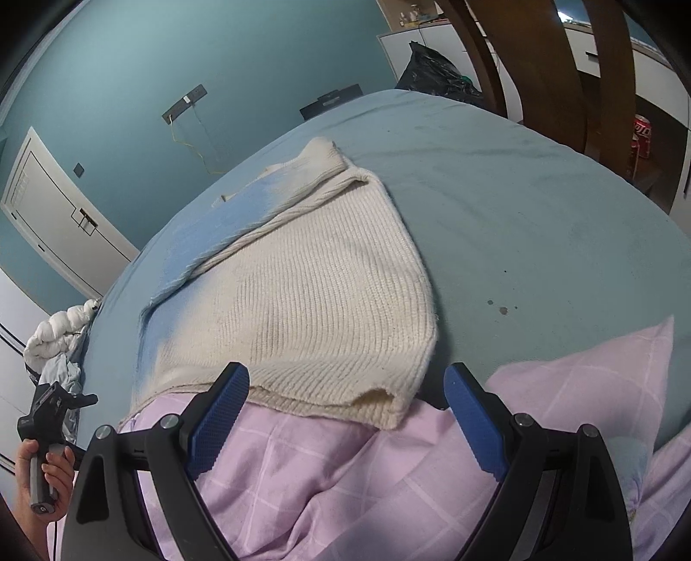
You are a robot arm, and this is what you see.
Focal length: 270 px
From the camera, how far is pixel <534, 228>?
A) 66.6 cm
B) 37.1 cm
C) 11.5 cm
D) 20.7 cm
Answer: D)
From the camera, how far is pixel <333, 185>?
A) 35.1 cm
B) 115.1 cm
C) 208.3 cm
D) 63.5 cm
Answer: A)
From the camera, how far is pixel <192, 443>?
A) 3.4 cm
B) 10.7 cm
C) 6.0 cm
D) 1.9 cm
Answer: C)
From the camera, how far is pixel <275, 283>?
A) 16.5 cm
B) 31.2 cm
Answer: B)
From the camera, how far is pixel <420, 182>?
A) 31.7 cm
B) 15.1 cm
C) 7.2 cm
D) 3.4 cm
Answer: A)
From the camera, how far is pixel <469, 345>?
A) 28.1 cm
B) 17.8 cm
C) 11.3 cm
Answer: B)
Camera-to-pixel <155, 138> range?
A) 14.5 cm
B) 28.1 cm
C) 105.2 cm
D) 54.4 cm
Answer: C)
